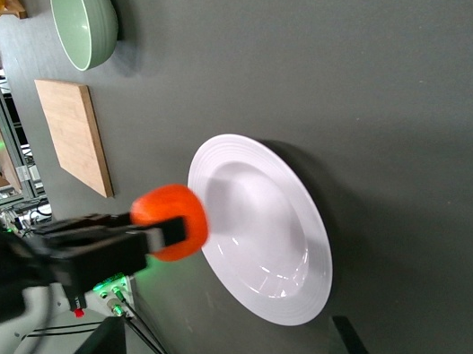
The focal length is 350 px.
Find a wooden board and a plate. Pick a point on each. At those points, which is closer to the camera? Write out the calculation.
Wooden board: at (74, 133), depth ≈ 77.7 cm
Plate: at (264, 231), depth ≈ 39.4 cm
Depths: 39.4 < 77.7
Closer to the camera: plate
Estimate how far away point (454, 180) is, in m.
0.23
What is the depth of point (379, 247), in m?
0.30
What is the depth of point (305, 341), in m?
0.42
